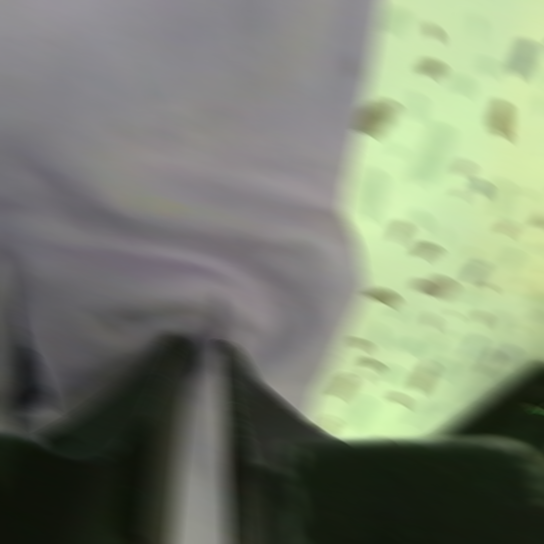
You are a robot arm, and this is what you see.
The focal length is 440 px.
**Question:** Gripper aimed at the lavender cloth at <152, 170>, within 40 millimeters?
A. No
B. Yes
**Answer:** A. No

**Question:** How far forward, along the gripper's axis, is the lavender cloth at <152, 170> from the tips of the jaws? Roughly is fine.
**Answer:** 20 millimeters.

